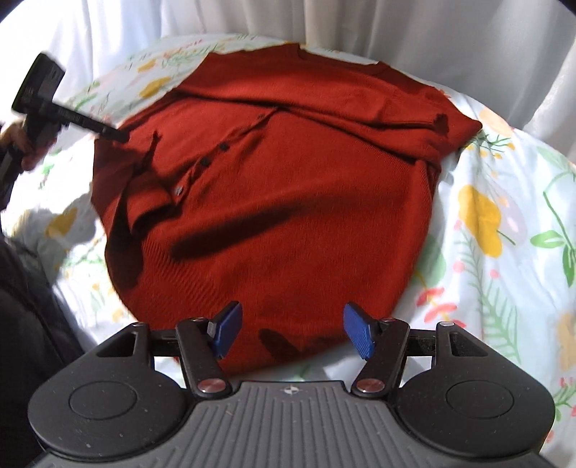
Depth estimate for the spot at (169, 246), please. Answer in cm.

22.1 cm.

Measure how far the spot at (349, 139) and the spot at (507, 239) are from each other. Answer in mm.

204 mm.

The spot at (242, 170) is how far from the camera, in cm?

26.2 cm.

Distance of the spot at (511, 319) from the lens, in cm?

16.9 cm.

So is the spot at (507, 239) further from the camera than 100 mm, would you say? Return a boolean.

True

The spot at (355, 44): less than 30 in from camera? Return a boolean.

True

